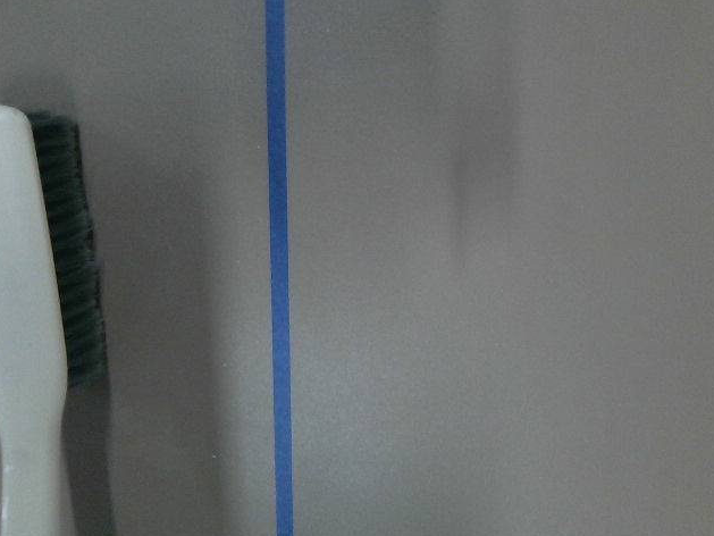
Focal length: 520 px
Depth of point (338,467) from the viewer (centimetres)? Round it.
31 centimetres

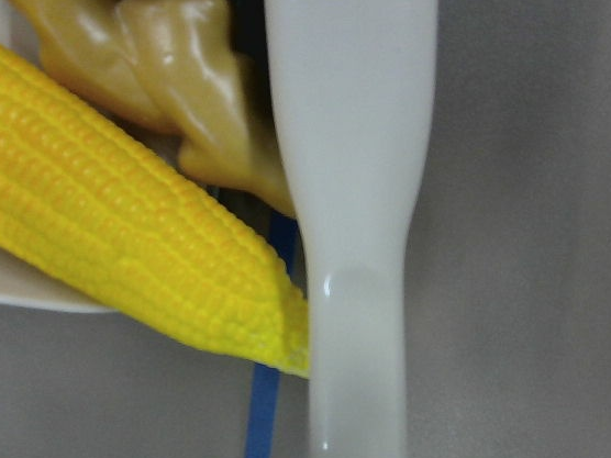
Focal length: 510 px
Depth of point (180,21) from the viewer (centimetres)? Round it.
14 centimetres

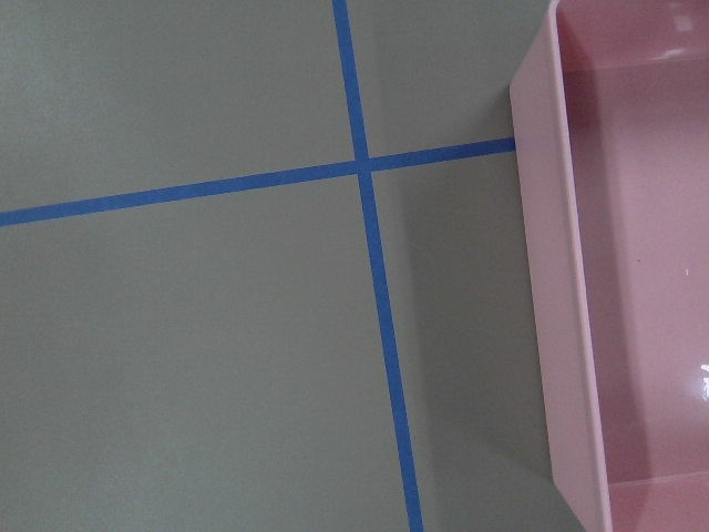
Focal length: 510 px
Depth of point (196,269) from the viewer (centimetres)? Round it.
39 centimetres

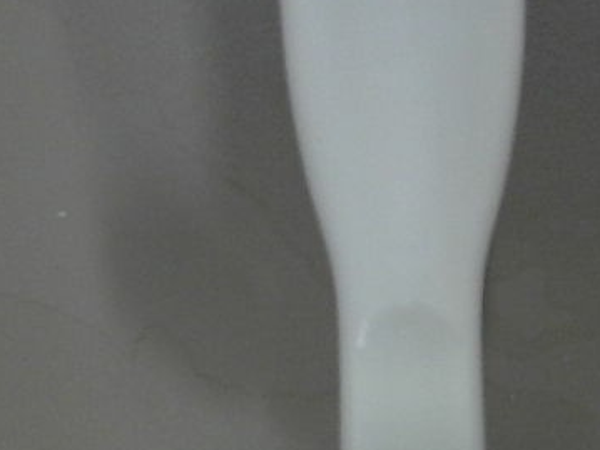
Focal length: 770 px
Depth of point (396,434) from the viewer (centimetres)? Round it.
11 centimetres

